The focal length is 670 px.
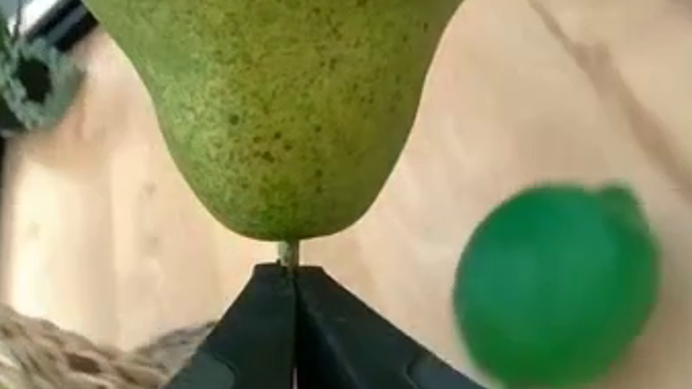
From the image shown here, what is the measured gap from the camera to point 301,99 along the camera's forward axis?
0.090 m

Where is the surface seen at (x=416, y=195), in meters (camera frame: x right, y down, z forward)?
(0.036, 0.000, 0.370)

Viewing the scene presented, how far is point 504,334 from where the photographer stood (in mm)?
260

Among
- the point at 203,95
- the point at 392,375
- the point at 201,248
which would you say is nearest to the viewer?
the point at 392,375

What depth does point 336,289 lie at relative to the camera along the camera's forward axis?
95 millimetres

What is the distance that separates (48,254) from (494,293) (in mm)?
417

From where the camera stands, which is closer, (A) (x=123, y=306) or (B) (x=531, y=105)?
(B) (x=531, y=105)

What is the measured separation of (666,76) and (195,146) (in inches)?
11.31

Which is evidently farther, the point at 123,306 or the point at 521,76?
the point at 123,306

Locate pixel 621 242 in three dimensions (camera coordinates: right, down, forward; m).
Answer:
(0.096, 0.017, 0.257)

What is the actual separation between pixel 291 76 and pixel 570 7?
1.051 feet

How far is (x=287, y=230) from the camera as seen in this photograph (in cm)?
10.4

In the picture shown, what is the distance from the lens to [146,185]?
50.7 cm

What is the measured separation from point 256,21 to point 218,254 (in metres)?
0.362

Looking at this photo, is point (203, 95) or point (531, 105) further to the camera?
point (531, 105)

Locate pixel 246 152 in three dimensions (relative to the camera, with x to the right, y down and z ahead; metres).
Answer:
(-0.014, -0.006, 0.094)

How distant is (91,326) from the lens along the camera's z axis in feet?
1.536

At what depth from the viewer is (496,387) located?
0.982 ft

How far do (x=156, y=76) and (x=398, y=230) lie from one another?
0.281m

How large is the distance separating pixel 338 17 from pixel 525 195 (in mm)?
209

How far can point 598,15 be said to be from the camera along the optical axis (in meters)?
0.360

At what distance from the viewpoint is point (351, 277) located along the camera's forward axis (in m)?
0.369

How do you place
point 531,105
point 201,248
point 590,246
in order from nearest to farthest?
point 590,246 → point 531,105 → point 201,248
